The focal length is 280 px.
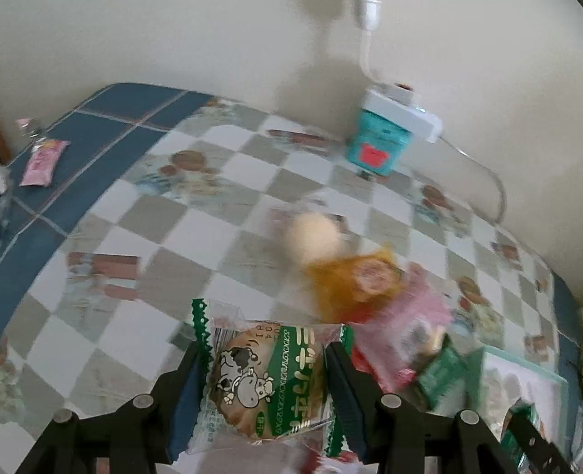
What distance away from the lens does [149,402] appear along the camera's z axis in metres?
0.062

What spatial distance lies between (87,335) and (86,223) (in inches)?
5.44

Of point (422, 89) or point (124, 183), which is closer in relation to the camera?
point (124, 183)

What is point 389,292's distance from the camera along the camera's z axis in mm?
245

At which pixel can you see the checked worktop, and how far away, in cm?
(156, 219), 28.5 cm

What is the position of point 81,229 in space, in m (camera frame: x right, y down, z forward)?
(-0.238, -0.017, 0.255)

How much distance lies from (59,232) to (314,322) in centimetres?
30.8

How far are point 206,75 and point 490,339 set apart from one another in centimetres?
63.3

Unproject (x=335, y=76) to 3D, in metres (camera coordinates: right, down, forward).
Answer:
(0.075, -0.261, 0.396)

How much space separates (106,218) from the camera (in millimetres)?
272

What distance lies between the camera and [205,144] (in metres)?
0.378

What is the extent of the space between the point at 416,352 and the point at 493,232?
0.379 metres

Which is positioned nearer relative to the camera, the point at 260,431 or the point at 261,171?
the point at 260,431

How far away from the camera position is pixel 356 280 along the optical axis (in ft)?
0.792

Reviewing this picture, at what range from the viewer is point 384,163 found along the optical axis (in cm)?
40.5

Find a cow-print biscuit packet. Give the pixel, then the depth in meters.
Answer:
(265, 387), 0.090 meters

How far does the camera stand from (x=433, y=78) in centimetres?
33.7

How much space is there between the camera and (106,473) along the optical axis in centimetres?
12.6
